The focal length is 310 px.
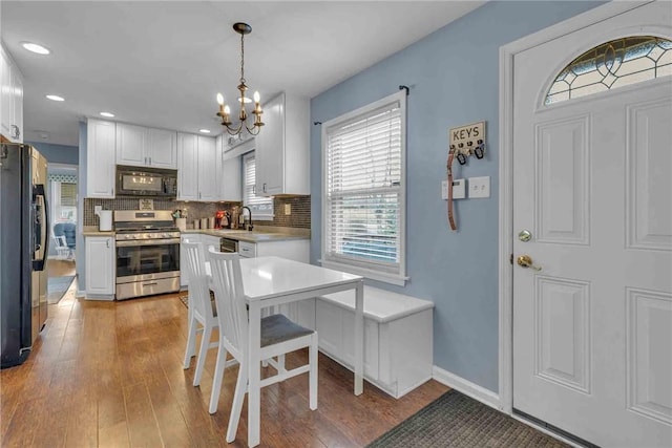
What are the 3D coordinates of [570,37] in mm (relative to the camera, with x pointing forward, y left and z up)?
(1573, -1174, 935)

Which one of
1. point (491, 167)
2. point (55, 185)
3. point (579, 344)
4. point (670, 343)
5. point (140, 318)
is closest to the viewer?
point (670, 343)

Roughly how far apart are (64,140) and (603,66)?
23.4ft

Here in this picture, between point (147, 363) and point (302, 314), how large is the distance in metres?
1.24

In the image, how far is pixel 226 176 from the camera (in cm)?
527

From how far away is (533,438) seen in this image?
5.34 feet

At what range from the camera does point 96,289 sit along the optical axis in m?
4.14

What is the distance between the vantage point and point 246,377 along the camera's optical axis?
157 cm

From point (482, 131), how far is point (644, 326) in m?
1.24

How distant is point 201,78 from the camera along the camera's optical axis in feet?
9.70

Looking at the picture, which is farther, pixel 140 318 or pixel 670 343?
pixel 140 318

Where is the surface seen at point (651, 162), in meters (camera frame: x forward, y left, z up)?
(1.35, -1.36, 0.27)

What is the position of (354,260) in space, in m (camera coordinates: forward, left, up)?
(2.96, -0.17, -0.35)

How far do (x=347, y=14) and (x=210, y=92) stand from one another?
6.16 feet

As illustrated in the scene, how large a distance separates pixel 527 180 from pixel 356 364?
1.49m

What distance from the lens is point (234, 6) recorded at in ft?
6.45

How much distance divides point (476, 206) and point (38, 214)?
3468mm

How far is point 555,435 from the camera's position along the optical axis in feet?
5.35

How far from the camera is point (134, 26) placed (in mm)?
2156

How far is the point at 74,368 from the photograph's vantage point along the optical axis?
234cm

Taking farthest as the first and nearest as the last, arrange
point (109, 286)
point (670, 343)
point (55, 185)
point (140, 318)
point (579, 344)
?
point (55, 185)
point (109, 286)
point (140, 318)
point (579, 344)
point (670, 343)

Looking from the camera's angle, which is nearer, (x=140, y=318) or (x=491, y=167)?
(x=491, y=167)

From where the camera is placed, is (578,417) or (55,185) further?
(55,185)
